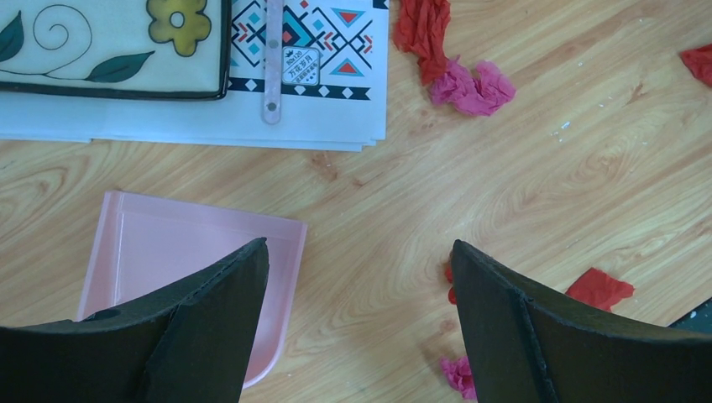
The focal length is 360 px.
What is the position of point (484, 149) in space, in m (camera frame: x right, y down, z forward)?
(0.101, -0.046, 0.299)

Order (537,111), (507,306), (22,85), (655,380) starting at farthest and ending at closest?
(537,111), (22,85), (507,306), (655,380)

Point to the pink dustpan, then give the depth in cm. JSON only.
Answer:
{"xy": [168, 269], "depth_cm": 27.1}

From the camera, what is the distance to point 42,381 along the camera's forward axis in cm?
4.8

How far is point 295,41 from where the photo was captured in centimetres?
27.4

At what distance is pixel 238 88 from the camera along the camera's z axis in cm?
27.0

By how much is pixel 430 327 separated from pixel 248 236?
0.17 m

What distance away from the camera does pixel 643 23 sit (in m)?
0.31

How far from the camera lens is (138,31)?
249 mm

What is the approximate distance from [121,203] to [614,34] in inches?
16.63

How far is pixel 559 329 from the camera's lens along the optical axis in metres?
0.07

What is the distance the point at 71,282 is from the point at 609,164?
442 millimetres

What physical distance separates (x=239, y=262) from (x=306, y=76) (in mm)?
199

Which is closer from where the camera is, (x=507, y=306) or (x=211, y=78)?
(x=507, y=306)

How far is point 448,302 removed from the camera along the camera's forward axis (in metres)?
0.30

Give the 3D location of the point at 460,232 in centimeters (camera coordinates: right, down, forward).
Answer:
(8.1, 2.3, 30.0)

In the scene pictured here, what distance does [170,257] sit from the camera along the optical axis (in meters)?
0.27
